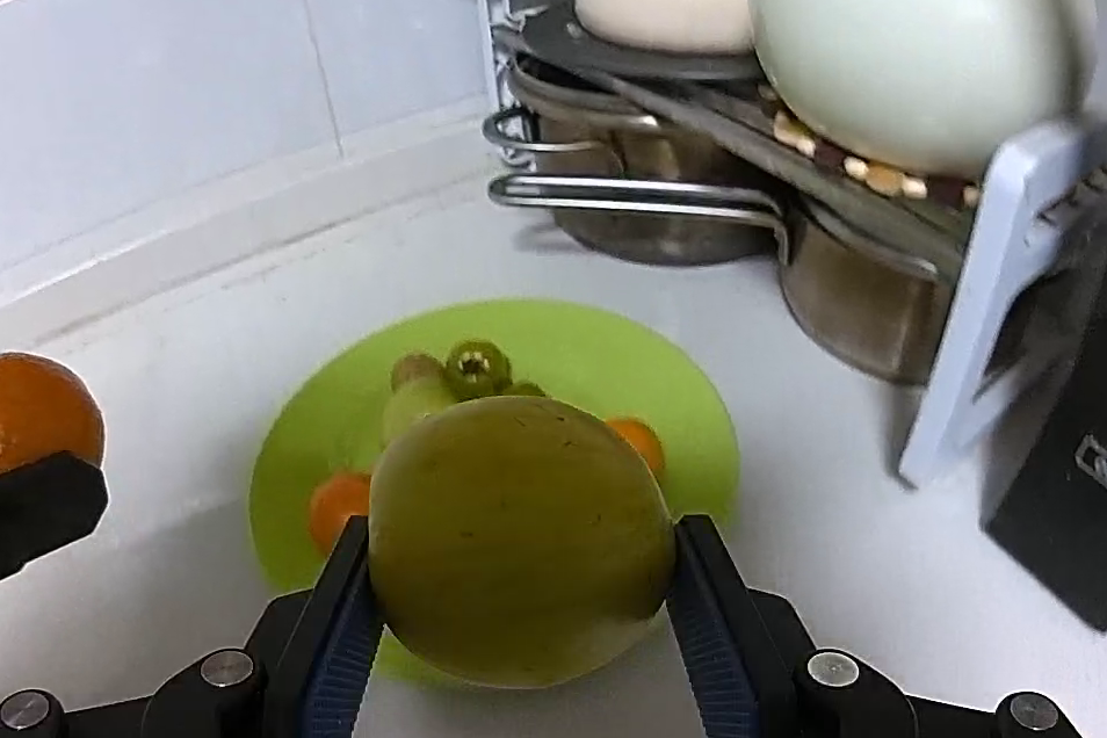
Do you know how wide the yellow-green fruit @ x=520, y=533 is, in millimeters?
45mm.
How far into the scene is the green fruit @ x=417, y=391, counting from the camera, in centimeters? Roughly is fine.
30cm.
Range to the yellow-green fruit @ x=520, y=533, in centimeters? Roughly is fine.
9cm.
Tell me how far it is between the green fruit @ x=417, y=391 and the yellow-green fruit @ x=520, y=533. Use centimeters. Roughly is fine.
21cm.
